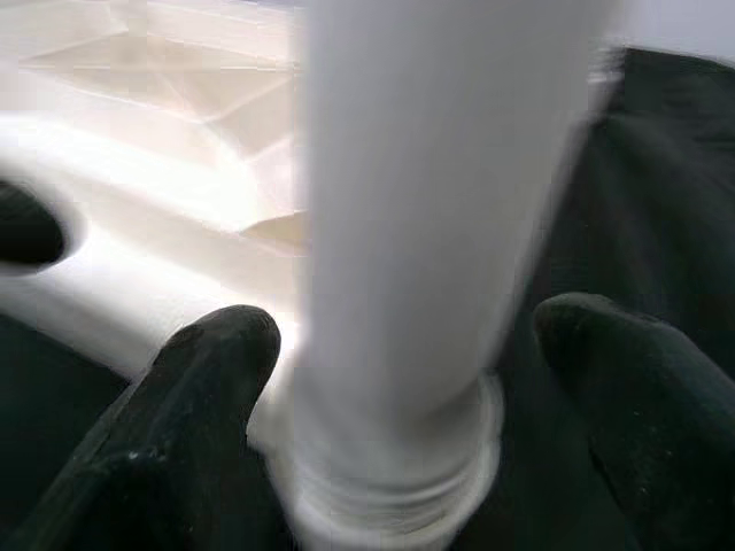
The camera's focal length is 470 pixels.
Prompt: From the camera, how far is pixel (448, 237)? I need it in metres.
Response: 0.059 m

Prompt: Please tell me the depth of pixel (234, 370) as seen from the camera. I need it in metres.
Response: 0.075 m

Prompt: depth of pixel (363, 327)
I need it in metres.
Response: 0.072 m

